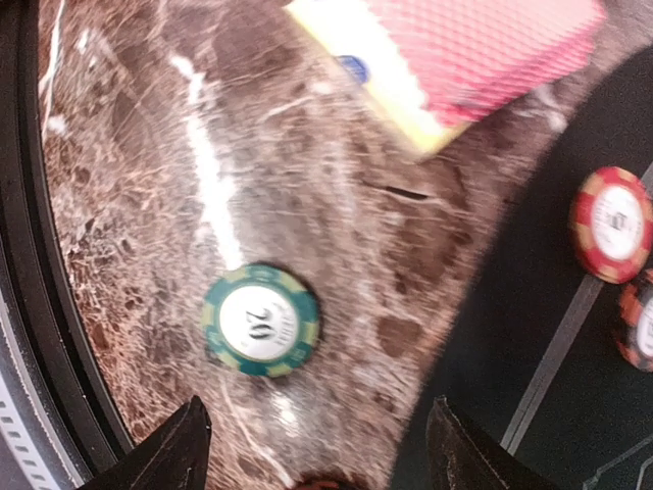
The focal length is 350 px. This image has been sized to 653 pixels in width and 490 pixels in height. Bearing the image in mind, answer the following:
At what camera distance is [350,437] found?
0.399 feet

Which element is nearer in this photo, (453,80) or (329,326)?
(453,80)

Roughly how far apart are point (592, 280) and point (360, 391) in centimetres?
10.0

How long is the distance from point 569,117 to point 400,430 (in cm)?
13.6

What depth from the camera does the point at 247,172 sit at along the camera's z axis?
0.383ft

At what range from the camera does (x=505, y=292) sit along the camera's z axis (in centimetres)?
11.0

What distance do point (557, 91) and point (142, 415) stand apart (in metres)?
0.219

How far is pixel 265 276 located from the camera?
0.114 m

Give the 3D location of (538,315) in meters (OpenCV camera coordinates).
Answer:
(0.081, 0.026, 0.109)

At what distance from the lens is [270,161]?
11.6 cm

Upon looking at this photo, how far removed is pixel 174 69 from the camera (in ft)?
0.380

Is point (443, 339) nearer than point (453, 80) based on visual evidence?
No

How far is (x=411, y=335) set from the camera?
0.116m

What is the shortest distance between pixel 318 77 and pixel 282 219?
0.169ft

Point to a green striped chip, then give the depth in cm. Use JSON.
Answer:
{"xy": [260, 320], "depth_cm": 11.4}

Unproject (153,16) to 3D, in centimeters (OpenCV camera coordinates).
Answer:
(-6.9, -9.7, 11.5)

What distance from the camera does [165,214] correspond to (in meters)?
0.121

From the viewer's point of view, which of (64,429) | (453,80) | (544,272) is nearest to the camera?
(453,80)
